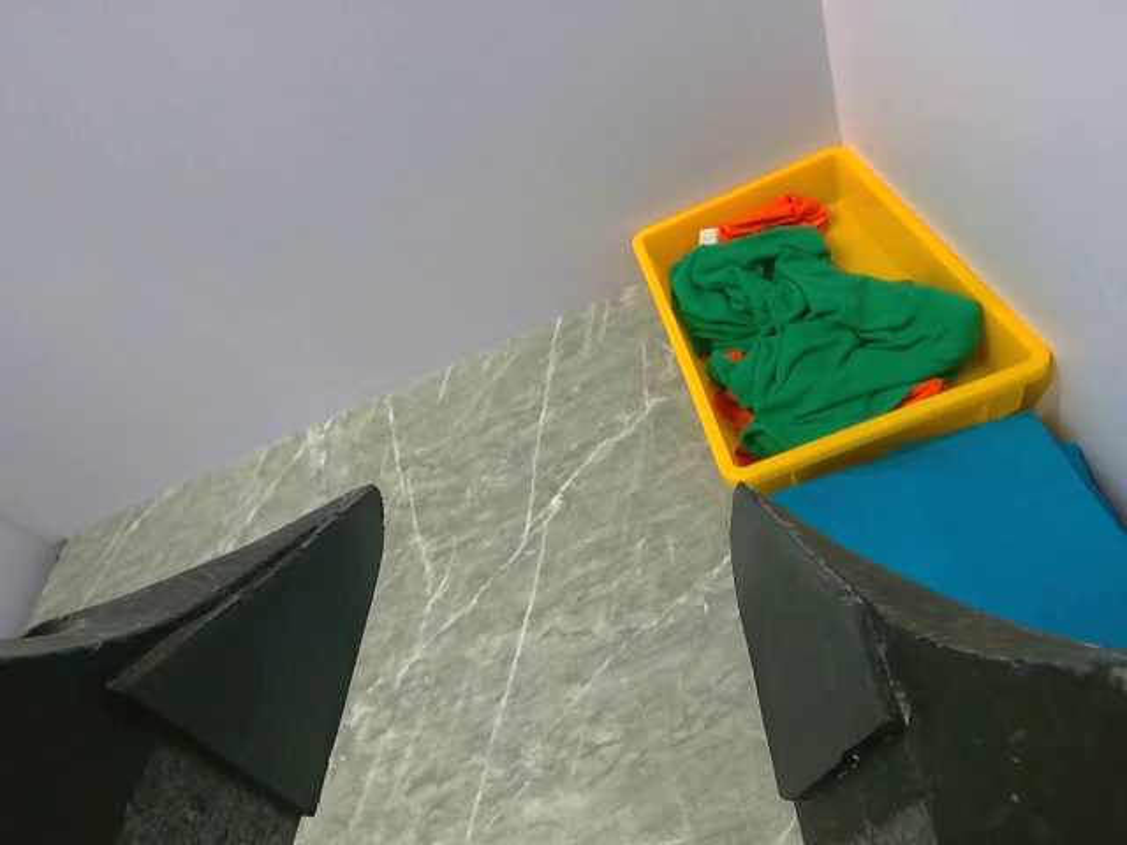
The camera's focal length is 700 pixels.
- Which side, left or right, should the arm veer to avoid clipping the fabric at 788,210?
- Left
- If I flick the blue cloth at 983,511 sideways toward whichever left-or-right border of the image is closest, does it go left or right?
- Right
